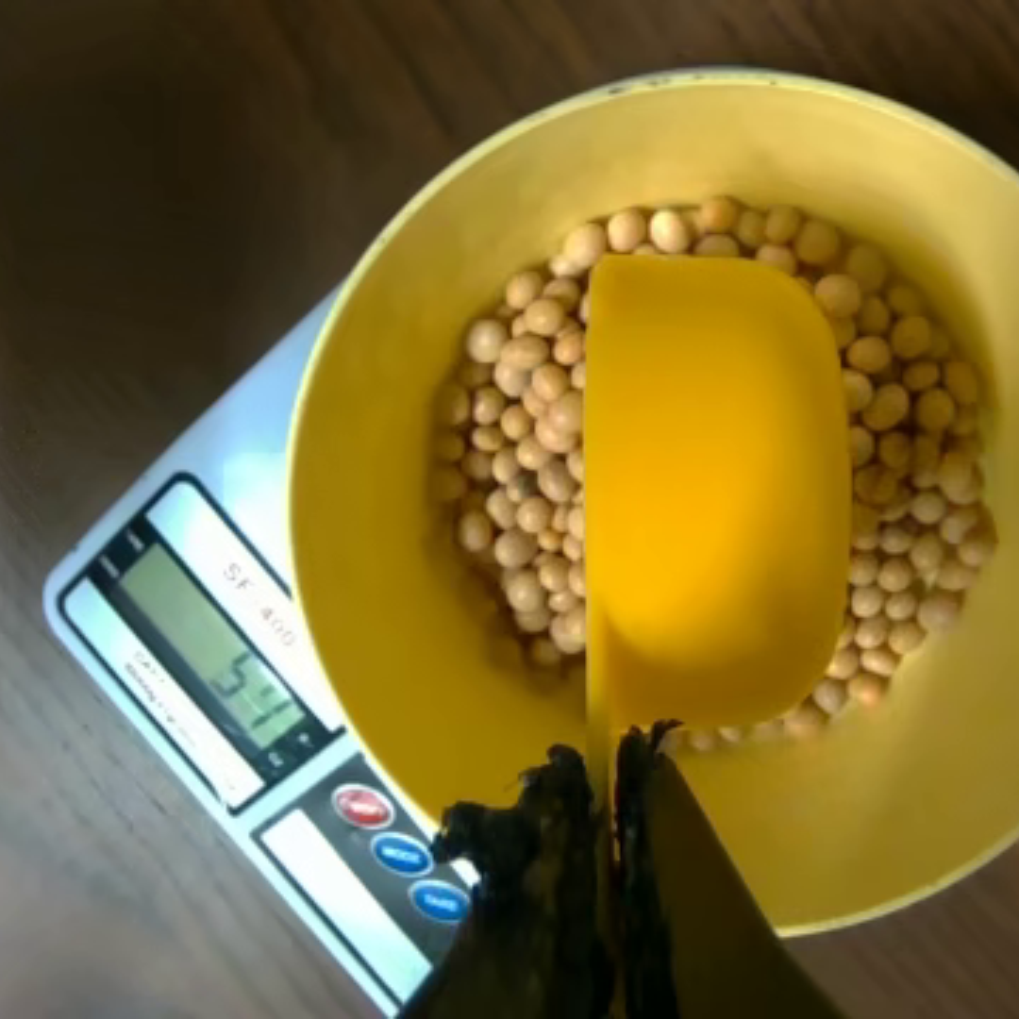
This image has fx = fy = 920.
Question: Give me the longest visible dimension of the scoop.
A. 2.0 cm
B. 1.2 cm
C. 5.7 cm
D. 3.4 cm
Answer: C

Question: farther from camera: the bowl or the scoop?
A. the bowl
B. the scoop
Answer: A

